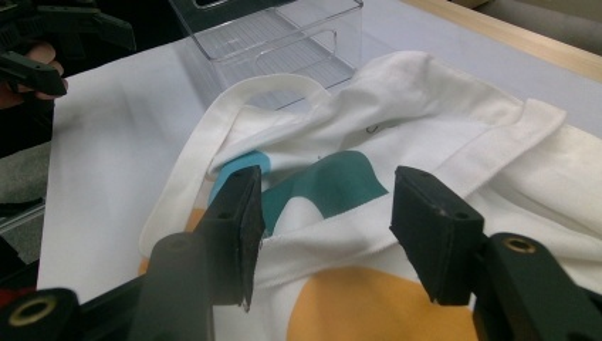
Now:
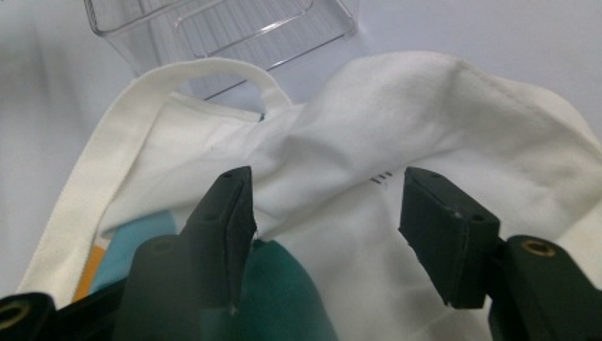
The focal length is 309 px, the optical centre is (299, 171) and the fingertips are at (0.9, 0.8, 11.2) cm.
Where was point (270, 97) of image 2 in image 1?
[316, 96]
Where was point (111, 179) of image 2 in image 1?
[214, 142]
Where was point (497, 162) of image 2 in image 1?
[462, 118]
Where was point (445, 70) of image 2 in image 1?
[421, 58]
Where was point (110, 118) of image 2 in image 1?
[213, 109]
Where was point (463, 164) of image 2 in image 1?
[442, 121]
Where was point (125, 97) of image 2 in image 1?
[223, 97]
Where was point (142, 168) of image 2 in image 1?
[230, 141]
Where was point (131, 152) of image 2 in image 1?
[224, 131]
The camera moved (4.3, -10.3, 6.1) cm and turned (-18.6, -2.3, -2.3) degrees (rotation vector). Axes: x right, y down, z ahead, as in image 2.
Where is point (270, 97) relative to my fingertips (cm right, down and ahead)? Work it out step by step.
In image 1: (316, 96)
Lens distortion: small
Corrected for the turn = (316, 96) rotated by (18.6, 2.3, 2.3) degrees = (338, -23)
Disparity in y = -23 - 97 = -120 px
Pixels from centre = -23 - 171 = -194 px
Depth = (focal length · move down - pixels from centre · move ahead) / disparity = (309 · (-10.3) - (-194) · 6.1) / (-120) = (-3182.7 - (-1183.4)) / (-120) = -1999.3 / (-120) = 16.7 cm
Right of the camera = (x - centre x) · depth / focal length = (270 - 299) · 16.7 / 309 = -1.6 cm
Down from the camera = (y - centre y) · depth / focal length = (97 - 171) · 16.7 / 309 = -4.0 cm
From the fingertips = (right, down, depth) - fingertips = (-1.6, -4.0, 16.7) - (0.9, 0.8, 11.2) = (-2.5, -4.8, 5.5) cm
Between the fingers? no
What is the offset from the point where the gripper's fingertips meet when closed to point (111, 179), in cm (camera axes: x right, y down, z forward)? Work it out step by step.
In image 1: (214, 142)
Lens distortion: small
Corrected for the turn = (214, 142) rotated by (18.6, 2.3, 2.3) degrees = (224, 31)
Disparity in y = 31 - 179 = -148 px
Pixels from centre = 31 - 171 = -140 px
Depth = (focal length · move down - pixels from centre · move ahead) / disparity = (309 · (-10.3) - (-140) · 6.1) / (-148) = (-3182.7 - (-854)) / (-148) = -2328.7 / (-148) = 15.7 cm
Right of the camera = (x - centre x) · depth / focal length = (111 - 299) · 15.7 / 309 = -9.6 cm
Down from the camera = (y - centre y) · depth / focal length = (179 - 171) · 15.7 / 309 = 0.4 cm
From the fingertips = (right, down, depth) - fingertips = (-9.6, 0.4, 15.7) - (0.9, 0.8, 11.2) = (-10.5, -0.4, 4.5) cm
Between the fingers? no
